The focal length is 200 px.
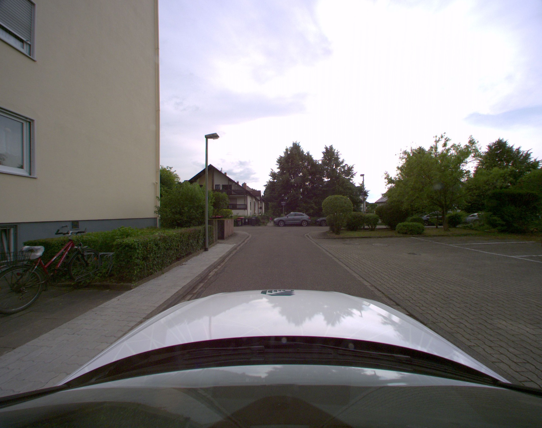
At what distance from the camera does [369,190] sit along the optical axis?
26.5 m

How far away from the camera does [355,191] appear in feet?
83.3

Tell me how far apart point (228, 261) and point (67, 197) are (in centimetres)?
479

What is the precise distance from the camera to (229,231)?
488 inches

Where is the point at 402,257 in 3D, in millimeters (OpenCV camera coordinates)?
(4492, 1551, 7143)

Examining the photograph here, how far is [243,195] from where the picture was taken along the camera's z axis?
39.3 meters

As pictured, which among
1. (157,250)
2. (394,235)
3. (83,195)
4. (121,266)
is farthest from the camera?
(394,235)

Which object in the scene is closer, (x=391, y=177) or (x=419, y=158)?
(x=419, y=158)

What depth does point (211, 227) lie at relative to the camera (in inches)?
341

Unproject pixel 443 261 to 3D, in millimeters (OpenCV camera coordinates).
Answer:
(5464, 1548, 6555)

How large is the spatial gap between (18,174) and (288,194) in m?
23.5

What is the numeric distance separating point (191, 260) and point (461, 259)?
29.1 feet

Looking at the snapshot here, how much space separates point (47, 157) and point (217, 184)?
119 feet

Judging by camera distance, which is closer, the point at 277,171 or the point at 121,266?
the point at 121,266

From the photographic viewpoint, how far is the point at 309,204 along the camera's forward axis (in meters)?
26.5

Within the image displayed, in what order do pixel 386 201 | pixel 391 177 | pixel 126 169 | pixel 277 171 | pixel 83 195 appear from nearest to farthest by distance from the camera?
pixel 83 195
pixel 126 169
pixel 391 177
pixel 386 201
pixel 277 171

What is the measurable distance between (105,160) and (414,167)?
15.5 m

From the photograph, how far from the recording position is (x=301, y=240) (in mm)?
11288

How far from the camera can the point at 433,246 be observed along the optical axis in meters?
9.15

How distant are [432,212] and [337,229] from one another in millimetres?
8736

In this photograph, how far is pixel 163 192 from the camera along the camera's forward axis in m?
8.58

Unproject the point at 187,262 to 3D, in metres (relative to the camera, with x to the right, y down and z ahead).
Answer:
(-2.64, 1.49, 6.12)
